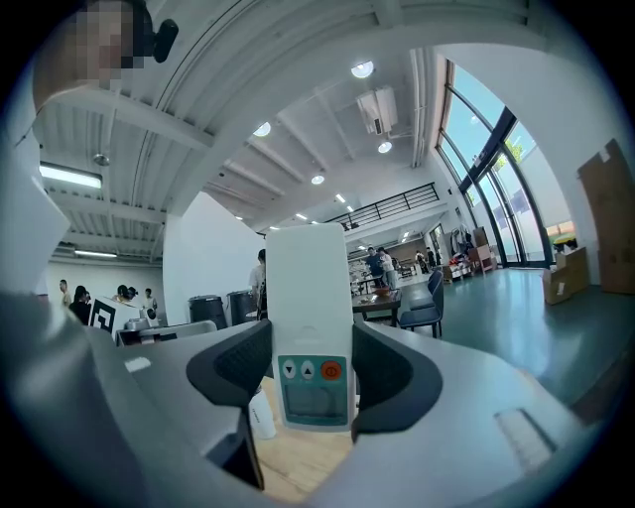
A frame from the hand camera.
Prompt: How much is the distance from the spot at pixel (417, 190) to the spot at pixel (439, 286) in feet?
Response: Roughly 18.7 ft.

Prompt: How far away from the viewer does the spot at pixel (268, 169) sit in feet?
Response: Roughly 20.2 ft.

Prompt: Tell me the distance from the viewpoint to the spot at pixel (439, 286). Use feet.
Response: Roughly 3.5 ft.

